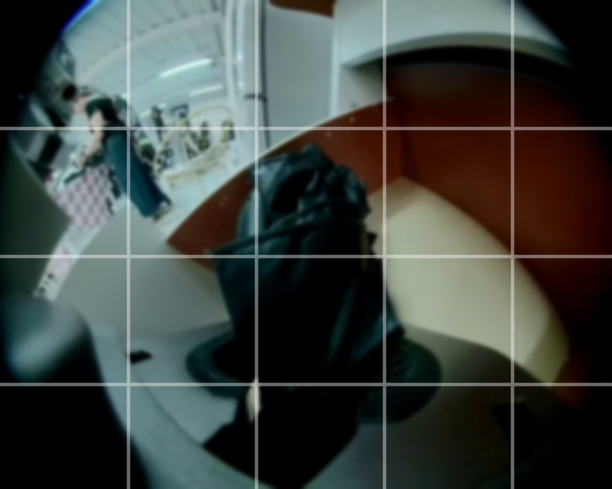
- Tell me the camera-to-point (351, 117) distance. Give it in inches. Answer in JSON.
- {"result_in": 4.0}
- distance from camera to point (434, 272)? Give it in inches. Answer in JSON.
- {"result_in": 3.8}
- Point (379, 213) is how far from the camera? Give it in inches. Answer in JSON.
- {"result_in": 5.8}
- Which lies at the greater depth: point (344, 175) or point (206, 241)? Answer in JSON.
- {"result": "point (206, 241)"}
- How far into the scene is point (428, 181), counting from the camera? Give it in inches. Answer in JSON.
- {"result_in": 5.0}
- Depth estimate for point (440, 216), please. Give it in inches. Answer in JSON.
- {"result_in": 4.5}
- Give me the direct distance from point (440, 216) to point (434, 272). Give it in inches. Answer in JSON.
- {"result_in": 2.5}
